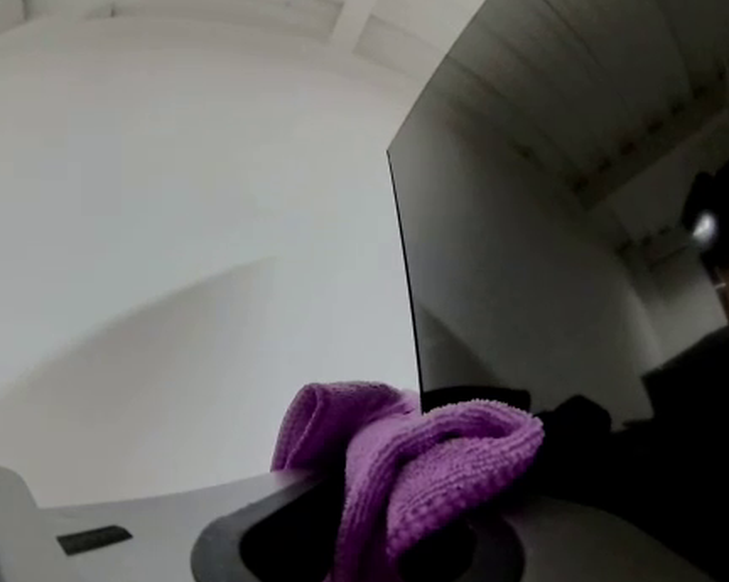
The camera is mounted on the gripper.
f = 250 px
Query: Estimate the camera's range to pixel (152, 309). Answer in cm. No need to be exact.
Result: About 20 centimeters
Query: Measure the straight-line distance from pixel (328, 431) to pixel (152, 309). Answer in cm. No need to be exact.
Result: About 22 centimeters
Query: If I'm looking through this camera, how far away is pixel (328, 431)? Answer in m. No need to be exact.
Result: About 0.09 meters
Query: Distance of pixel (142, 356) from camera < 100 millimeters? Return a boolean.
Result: False
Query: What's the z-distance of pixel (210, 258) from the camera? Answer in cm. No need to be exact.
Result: About 25 centimeters
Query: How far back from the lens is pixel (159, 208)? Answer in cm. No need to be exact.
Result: About 25 centimeters
